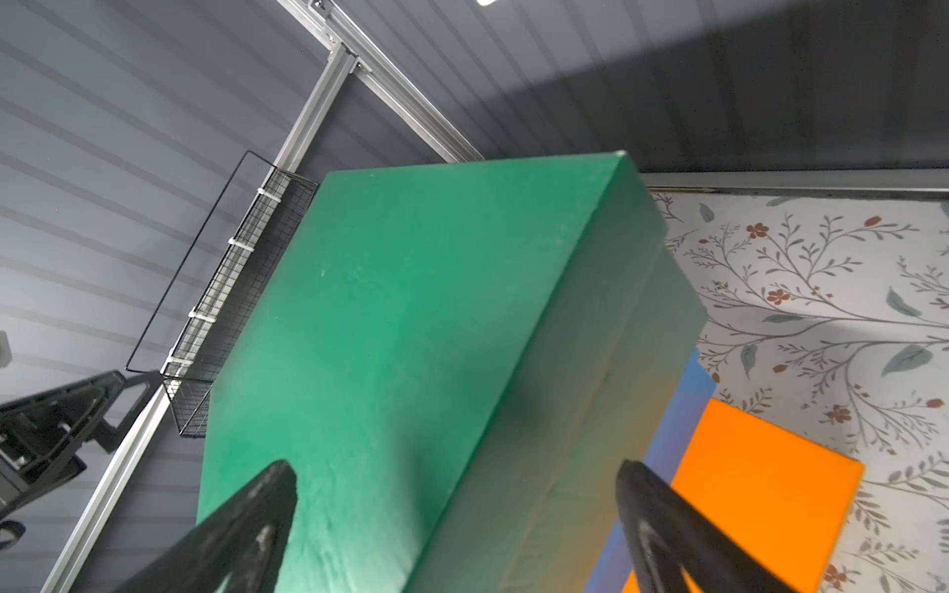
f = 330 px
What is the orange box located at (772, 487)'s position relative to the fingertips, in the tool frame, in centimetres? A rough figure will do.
20 to the right; 11 down; 8 forward
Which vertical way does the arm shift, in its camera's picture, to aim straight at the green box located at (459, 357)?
up
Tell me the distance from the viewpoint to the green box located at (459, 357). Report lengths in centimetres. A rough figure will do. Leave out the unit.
11
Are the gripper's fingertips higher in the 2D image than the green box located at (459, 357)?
no
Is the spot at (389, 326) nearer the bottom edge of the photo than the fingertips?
no
